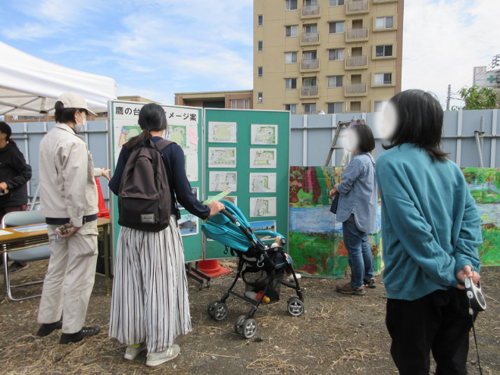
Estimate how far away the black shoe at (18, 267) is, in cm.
502.3
